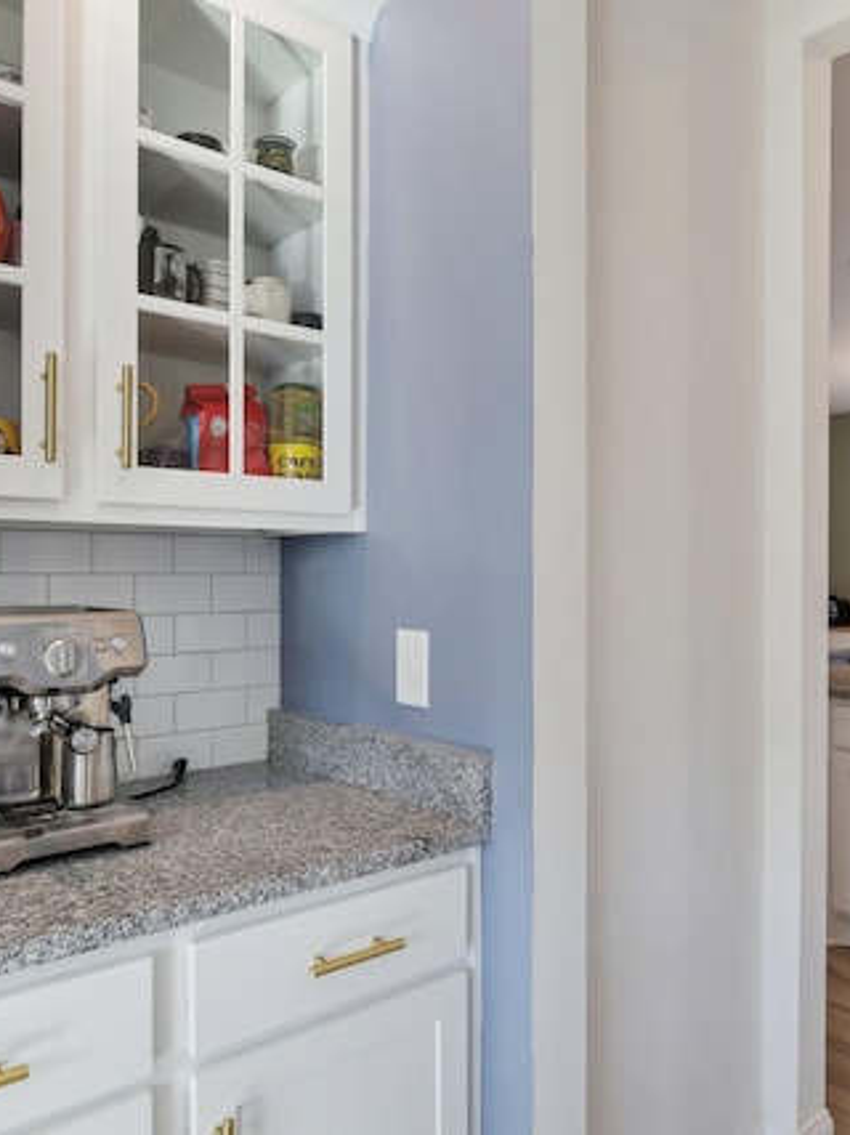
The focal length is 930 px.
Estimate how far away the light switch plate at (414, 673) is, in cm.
153.0
